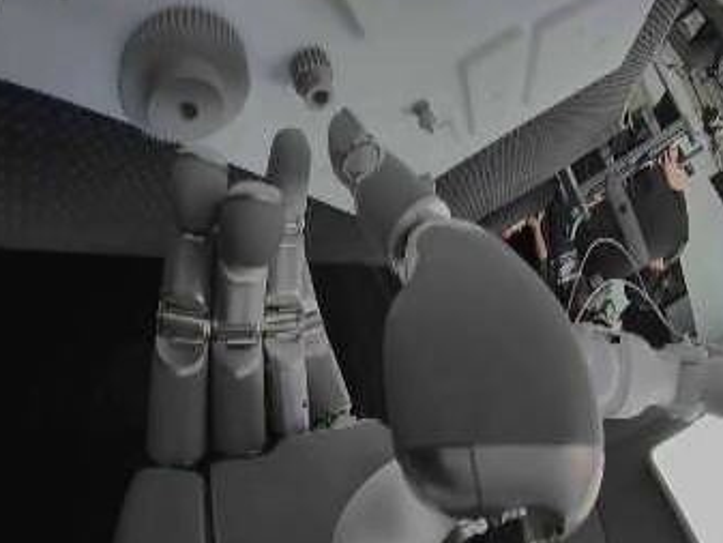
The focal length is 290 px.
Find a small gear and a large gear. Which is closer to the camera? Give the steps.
Small gear: pixel (312, 74), depth ≈ 13.5 cm
Large gear: pixel (183, 69), depth ≈ 9.4 cm
Depths: 9.4 < 13.5
Closer to the camera: large gear
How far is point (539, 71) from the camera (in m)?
0.212
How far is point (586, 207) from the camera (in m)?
1.017
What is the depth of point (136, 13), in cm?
7.8
